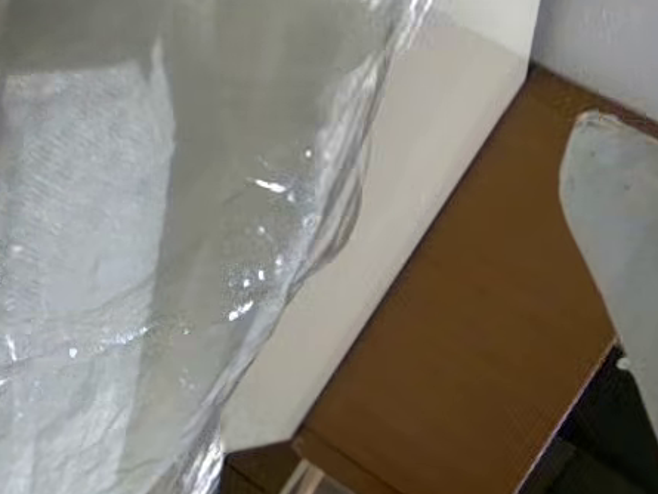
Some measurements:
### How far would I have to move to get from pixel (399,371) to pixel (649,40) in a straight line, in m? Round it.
0.29 metres

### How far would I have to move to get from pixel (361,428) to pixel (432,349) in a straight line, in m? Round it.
0.08 metres

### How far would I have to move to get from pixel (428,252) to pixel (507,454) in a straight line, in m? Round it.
0.16 metres

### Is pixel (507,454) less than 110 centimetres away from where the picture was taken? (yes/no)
Yes

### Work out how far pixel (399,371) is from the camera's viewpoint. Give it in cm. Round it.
75 centimetres

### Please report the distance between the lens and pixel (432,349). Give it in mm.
750 millimetres

